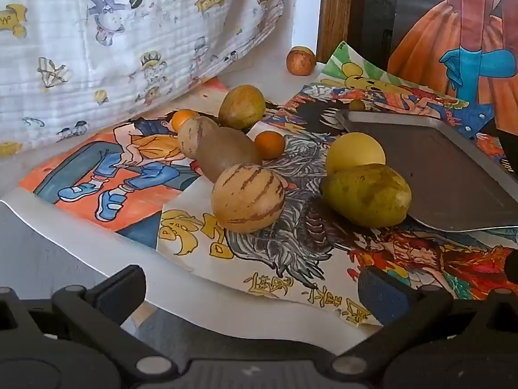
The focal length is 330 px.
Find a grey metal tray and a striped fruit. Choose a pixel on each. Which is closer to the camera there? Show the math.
Grey metal tray: pixel (460, 190), depth ≈ 32.4 cm
Striped fruit: pixel (247, 194), depth ≈ 22.6 cm
Depths: 22.6 < 32.4
Closer: striped fruit
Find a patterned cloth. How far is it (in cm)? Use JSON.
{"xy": [52, 7], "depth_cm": 22.9}
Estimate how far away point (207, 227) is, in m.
0.248
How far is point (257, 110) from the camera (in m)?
0.416
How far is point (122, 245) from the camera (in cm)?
22.6
